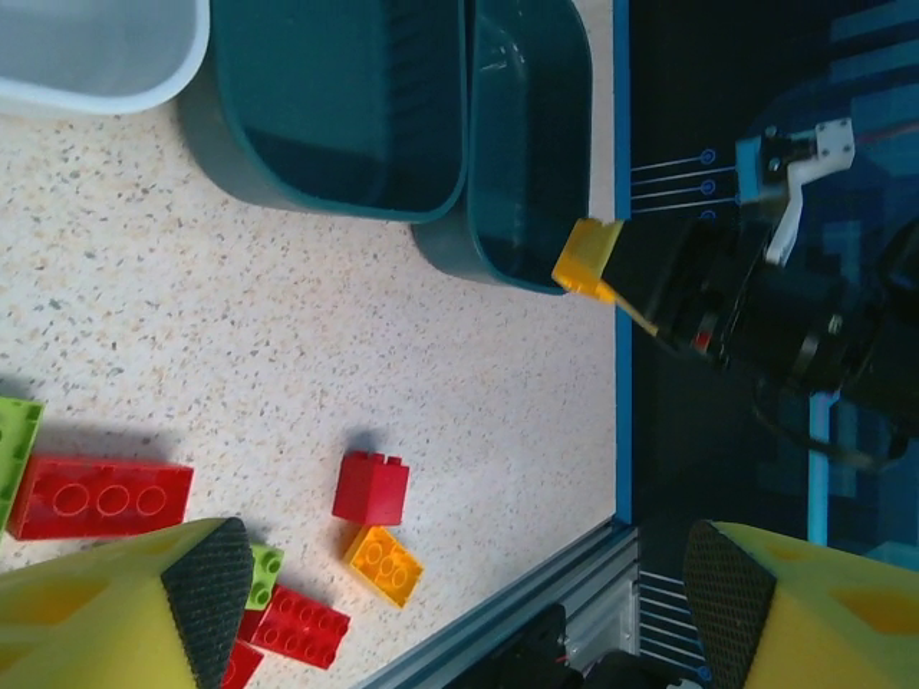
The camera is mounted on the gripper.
Query: Measure the gap from the fingertips to the lime green brick at (20, 415). In meters, please. Tell me briefly.
Result: The distance separating the lime green brick at (20, 415) from the fingertips is 0.22m.
